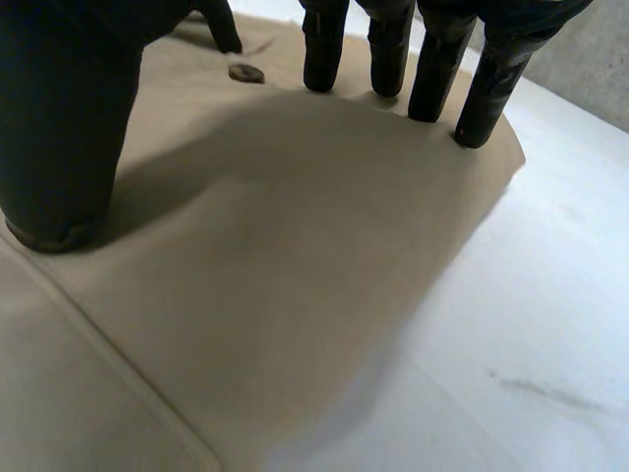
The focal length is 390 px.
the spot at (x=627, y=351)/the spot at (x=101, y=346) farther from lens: The spot at (x=627, y=351).
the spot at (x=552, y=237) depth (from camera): 23.0 cm.
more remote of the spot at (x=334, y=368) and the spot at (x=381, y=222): The spot at (x=381, y=222).
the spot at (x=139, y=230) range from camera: 13.7 cm.
